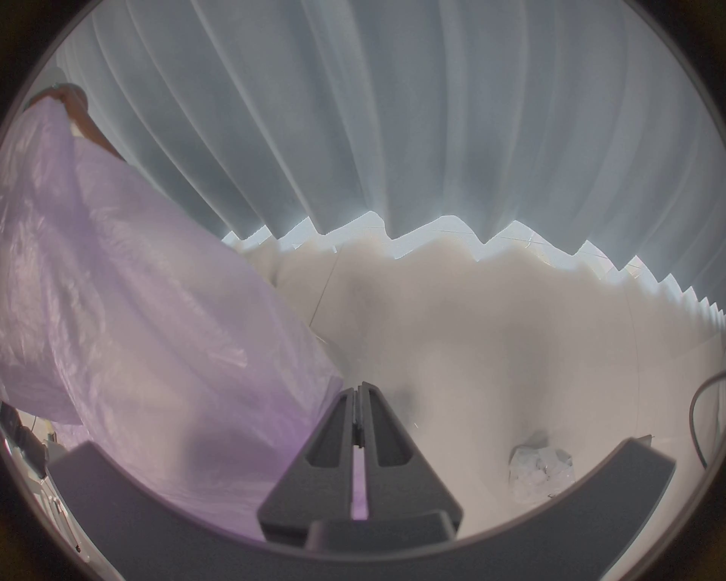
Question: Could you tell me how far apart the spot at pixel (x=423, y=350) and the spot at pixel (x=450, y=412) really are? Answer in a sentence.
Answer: The segment joining the spot at pixel (x=423, y=350) and the spot at pixel (x=450, y=412) has a length of 12.2cm.

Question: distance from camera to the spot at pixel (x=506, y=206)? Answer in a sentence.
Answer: The estimated depth of the spot at pixel (x=506, y=206) from the camera is 31.4cm.

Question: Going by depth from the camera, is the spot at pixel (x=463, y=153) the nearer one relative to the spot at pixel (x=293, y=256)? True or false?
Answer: true

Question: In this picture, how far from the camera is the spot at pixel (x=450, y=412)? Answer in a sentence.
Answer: The image puts the spot at pixel (x=450, y=412) at a depth of 28.7cm.

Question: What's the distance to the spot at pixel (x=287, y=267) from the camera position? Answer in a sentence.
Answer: From the lens, the spot at pixel (x=287, y=267) is about 55.9cm away.

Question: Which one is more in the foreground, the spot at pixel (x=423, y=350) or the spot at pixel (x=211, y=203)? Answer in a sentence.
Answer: Measured from the camera, the closer of the spot at pixel (x=423, y=350) and the spot at pixel (x=211, y=203) is the spot at pixel (x=423, y=350).

